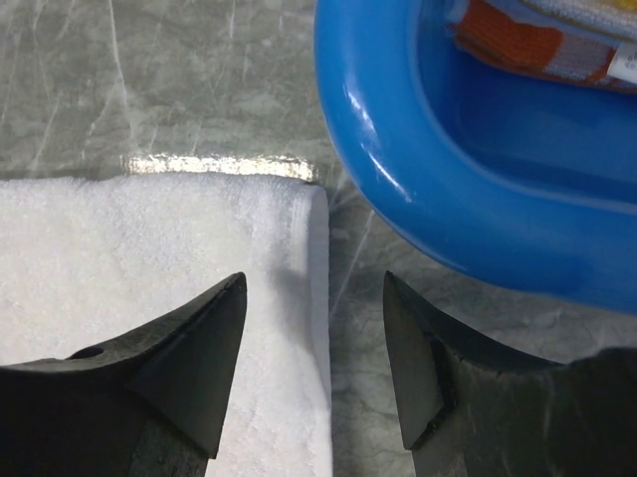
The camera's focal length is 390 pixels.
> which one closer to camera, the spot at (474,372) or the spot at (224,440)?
the spot at (474,372)
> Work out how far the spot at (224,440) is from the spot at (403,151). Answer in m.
0.200 m
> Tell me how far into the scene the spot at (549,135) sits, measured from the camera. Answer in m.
0.168 m
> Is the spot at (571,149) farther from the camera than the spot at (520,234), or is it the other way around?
the spot at (571,149)
